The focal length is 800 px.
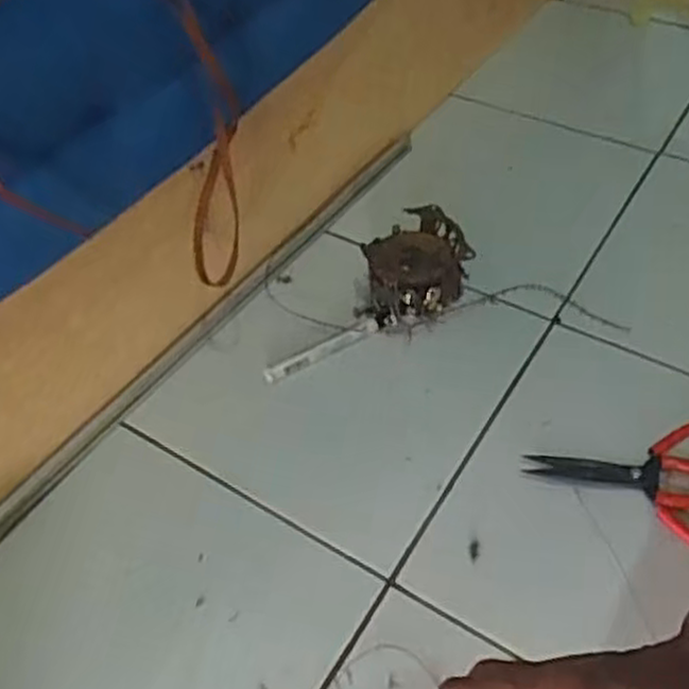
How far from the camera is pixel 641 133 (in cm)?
122.7

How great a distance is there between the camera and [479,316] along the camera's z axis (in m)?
0.777

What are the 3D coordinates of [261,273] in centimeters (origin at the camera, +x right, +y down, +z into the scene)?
(-8.4, -7.5, 83.2)

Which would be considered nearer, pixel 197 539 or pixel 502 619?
pixel 502 619

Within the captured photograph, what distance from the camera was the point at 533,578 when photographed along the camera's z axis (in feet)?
2.016

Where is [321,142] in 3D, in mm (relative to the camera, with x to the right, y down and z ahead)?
(-30, -263, 1026)

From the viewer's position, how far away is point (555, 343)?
0.747m

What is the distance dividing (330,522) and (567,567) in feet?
0.622

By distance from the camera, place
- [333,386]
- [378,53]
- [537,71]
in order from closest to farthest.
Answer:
1. [333,386]
2. [378,53]
3. [537,71]

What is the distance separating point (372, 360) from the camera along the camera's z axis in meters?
0.755

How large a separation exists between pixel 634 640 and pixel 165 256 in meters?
0.498

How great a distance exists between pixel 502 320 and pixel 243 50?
0.358 metres

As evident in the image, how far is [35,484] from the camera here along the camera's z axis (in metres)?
0.715

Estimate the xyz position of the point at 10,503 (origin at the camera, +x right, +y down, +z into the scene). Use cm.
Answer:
(-27.3, 12.9, 70.4)

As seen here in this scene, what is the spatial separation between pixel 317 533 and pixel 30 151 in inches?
14.21

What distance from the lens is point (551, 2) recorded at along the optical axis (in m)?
1.084

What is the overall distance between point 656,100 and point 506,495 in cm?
79.7

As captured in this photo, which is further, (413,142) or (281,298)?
(413,142)

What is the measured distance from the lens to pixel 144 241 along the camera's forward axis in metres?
0.712

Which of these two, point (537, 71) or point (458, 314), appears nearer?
point (458, 314)

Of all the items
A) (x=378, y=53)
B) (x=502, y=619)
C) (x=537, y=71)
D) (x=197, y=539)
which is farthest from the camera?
(x=537, y=71)

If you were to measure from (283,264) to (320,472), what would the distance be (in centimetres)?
24.0

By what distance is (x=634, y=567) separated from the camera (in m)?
0.601
